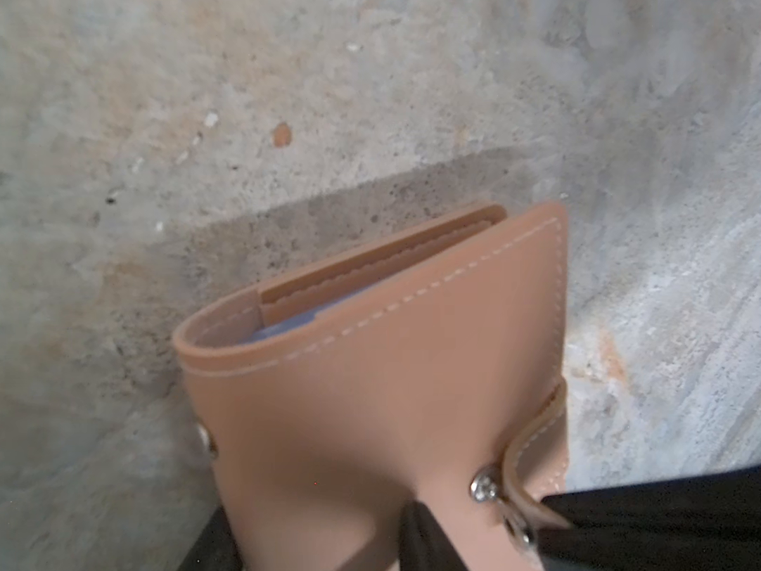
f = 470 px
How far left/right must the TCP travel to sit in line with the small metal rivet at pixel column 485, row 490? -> right by 37 mm
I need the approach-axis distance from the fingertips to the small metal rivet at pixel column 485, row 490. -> approximately 10 mm
